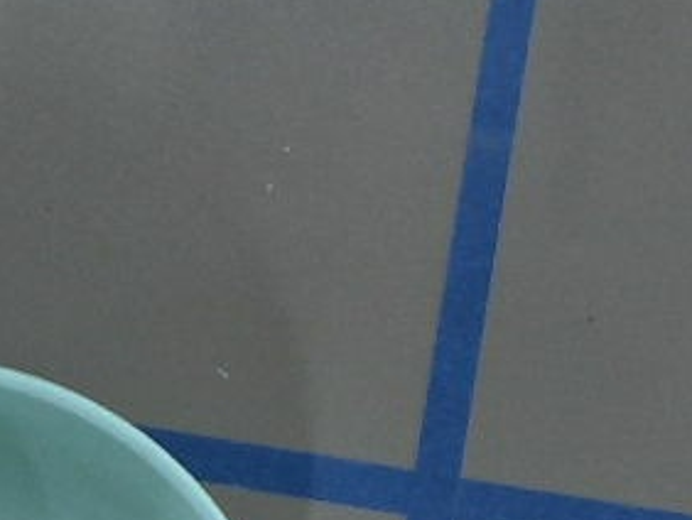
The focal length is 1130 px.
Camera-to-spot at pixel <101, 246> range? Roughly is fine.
25 cm.
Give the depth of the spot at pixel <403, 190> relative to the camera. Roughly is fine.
25 cm.
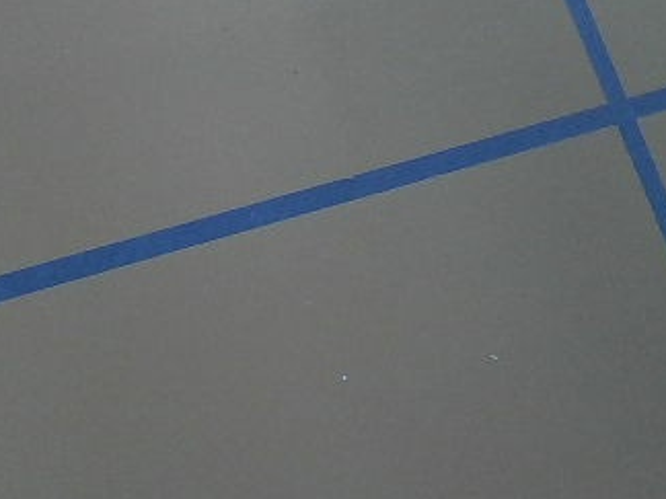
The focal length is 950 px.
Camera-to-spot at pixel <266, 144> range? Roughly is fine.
40 cm.
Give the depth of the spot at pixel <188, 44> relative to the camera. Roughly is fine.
40 cm.
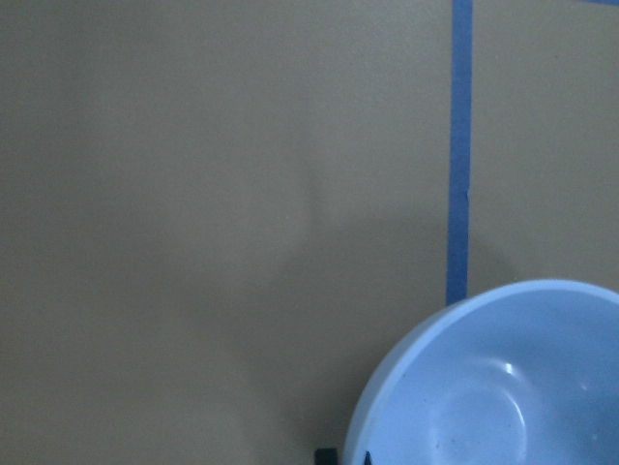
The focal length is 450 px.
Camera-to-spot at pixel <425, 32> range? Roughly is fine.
20 cm.
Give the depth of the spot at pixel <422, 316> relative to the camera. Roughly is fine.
20 cm.
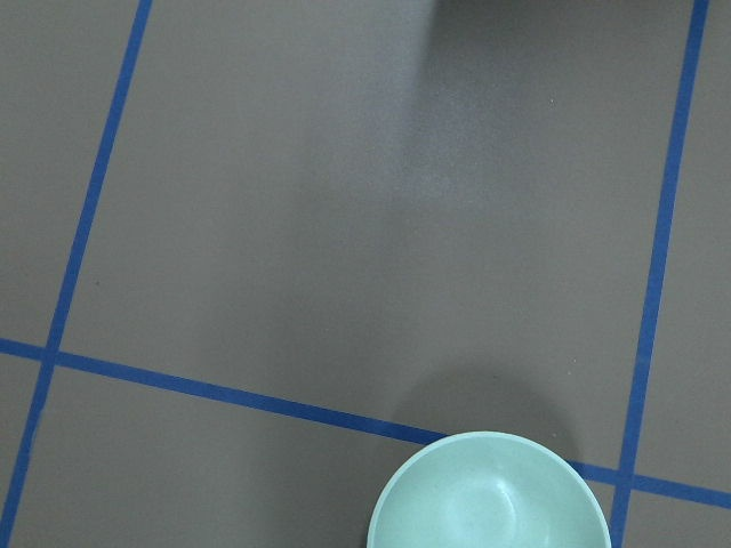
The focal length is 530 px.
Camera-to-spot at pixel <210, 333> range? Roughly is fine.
37 cm.
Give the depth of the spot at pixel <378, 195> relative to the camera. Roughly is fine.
38 cm.
